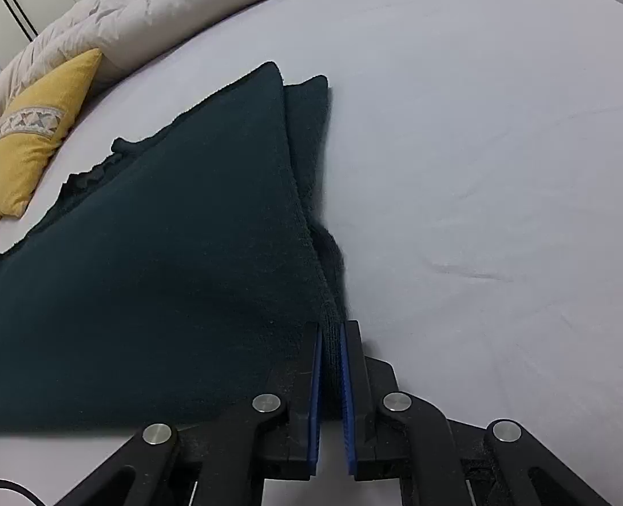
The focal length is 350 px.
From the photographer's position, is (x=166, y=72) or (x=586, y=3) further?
(x=166, y=72)

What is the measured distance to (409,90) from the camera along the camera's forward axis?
19.7 centimetres

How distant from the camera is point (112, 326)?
0.182 m

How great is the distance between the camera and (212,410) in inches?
5.43

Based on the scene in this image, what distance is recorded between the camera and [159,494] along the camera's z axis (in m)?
0.054

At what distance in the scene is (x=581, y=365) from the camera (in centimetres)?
8.7

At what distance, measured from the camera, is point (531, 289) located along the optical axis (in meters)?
0.109

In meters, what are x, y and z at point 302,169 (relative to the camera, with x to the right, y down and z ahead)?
(-0.005, -0.047, 0.197)

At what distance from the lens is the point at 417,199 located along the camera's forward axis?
0.498ft

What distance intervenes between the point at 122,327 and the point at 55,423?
9.2cm

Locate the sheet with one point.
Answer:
(568,191)

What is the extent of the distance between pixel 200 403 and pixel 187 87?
1.209 feet

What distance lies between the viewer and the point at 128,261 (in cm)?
19.6

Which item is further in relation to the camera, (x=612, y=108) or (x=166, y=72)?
(x=166, y=72)

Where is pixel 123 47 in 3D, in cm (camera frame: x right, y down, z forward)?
(-37.8, -40.1, 53.9)

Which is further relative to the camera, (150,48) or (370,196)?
(150,48)

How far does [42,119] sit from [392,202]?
2.346ft

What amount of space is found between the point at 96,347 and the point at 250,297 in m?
0.112

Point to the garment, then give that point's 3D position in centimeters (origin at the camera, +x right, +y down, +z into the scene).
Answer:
[157, 276], at (-8.6, 1.3, 18.4)
